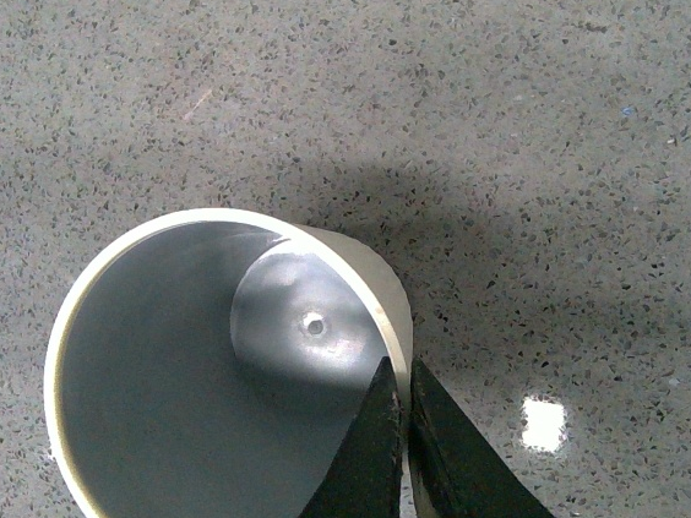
Comparing the surface at (11, 132) and the surface at (531, 210), the more distant object is the surface at (11, 132).
The depth of the surface at (213, 61) is 211 millimeters.
From the viewpoint of this photo, the surface at (539, 31) is 181 millimeters away.
